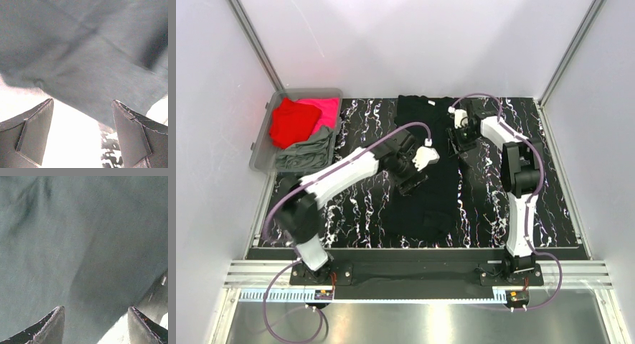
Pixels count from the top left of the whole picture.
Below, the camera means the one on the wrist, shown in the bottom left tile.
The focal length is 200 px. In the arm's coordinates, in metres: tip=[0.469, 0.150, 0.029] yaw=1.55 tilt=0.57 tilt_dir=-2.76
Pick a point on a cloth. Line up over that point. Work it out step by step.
Cloth: pixel (60, 227)
Going straight down, the gripper lands at: (99, 303)
Offset right in the image ≈ -0.029 m
Offset up in the image ≈ 0.059 m
Image right, in the arm's axes = (cos(yaw), sin(yaw)) = (cos(1.55), sin(1.55)) = (0.021, 1.000)
Image up, in the arm's axes = (-sin(yaw), cos(yaw)) = (-1.000, 0.021)
Move = offset right × image right + offset up × image up = -0.029 × (0.021, 1.000) + 0.059 × (-1.000, 0.021) = (-0.060, -0.028) m
Goal = tip + move = (0.469, 0.150) + (-0.060, -0.028) = (0.409, 0.122) m
Length of the move = √((-0.060)² + (-0.028)²) = 0.066 m
Lined up to begin with (within 0.02 m)? 0.066 ≥ 0.02, so no
